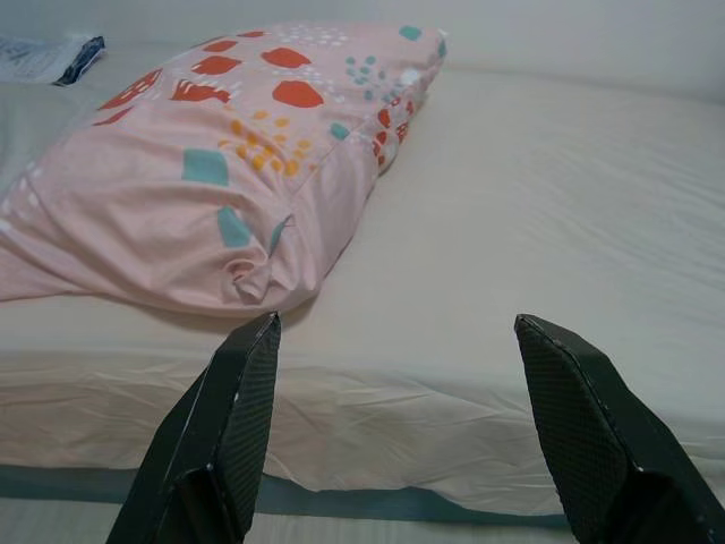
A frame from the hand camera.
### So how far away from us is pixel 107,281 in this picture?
43.0 centimeters.

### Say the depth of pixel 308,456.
46.1 centimeters.

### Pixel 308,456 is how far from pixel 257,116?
35.1 centimeters.

